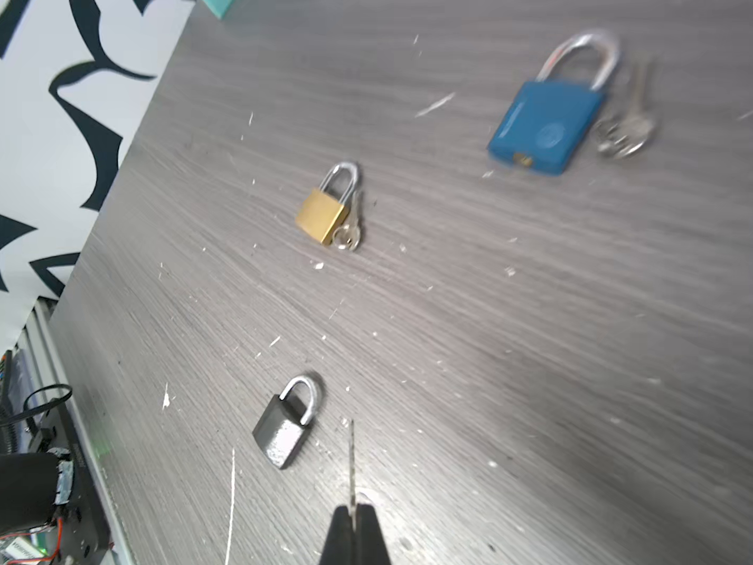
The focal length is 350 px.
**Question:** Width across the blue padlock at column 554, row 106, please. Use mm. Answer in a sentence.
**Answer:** Side to side, the width of the blue padlock at column 554, row 106 is about 35 millimetres.

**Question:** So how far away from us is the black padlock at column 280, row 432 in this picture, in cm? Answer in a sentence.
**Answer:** The z-distance from the camera to the black padlock at column 280, row 432 is 21.2 centimetres.

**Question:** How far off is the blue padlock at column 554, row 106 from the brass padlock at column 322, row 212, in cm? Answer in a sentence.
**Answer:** The distance separating the brass padlock at column 322, row 212 and the blue padlock at column 554, row 106 is roughly 13.8 centimetres.

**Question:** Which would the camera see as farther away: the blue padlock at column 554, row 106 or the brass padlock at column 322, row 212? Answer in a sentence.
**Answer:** Out of the blue padlock at column 554, row 106 and the brass padlock at column 322, row 212, the one further from the camera is the brass padlock.

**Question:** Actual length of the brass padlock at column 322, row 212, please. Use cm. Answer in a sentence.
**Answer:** The longest measurement of the brass padlock at column 322, row 212 is around 5.5 centimetres.

